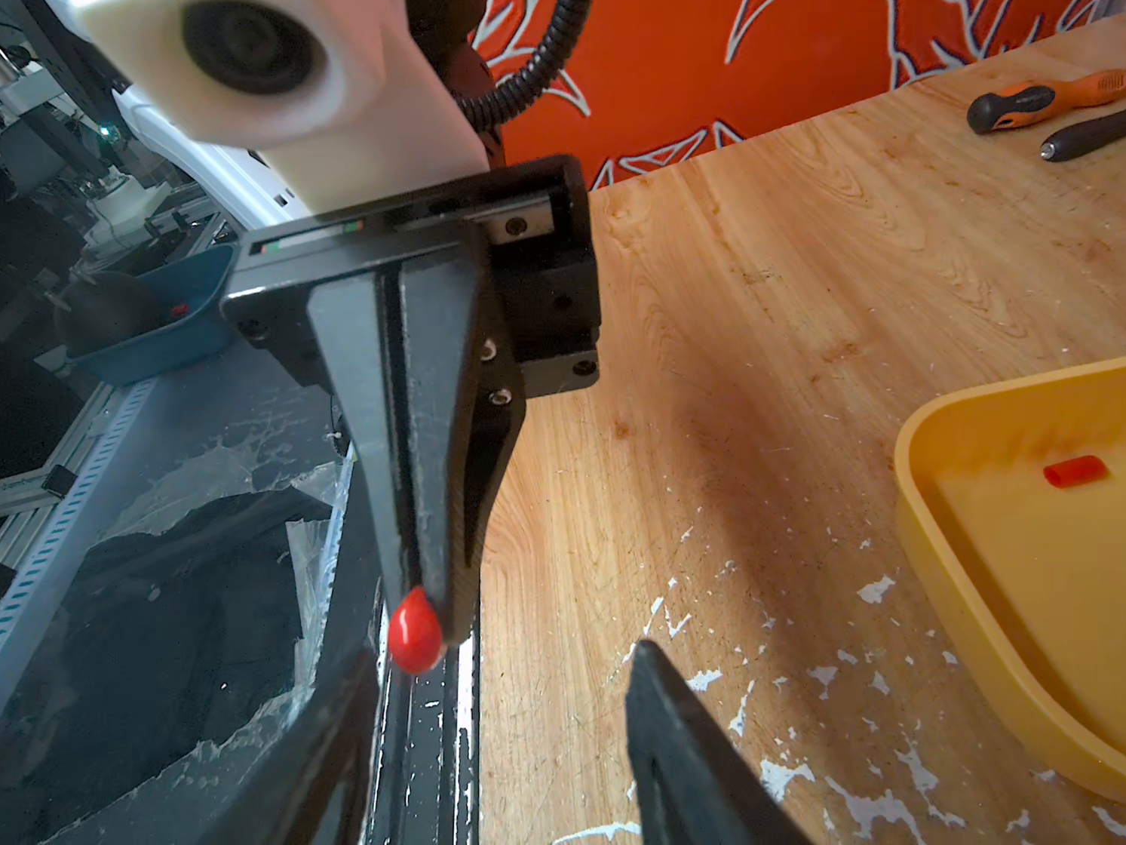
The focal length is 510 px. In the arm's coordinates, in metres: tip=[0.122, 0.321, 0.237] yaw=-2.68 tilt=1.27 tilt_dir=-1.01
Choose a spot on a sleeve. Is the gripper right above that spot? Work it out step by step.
Sleeve: pixel (415, 640)
Spot straight below the gripper: (636, 832)
Error right in the image ≈ -0.015 m
Error up in the image ≈ 0.004 m
Image right, in the arm's axes = (cos(yaw), sin(yaw)) = (cos(-2.68), sin(-2.68)) = (-0.895, -0.445)
Image up, in the arm's axes = (-sin(yaw), cos(yaw)) = (0.445, -0.895)
Move = error right * image right + error up * image up = -0.015 * (-0.895, -0.445) + 0.004 * (0.445, -0.895) = (0.015, 0.003) m
New position = tip + move = (0.122, 0.321) + (0.015, 0.003) = (0.137, 0.324) m
Length of the move = sqrt(0.015^2 + 0.003^2) = 0.015 m
Lined up (within 0.02 m)? 0.015 < 0.02, so yes
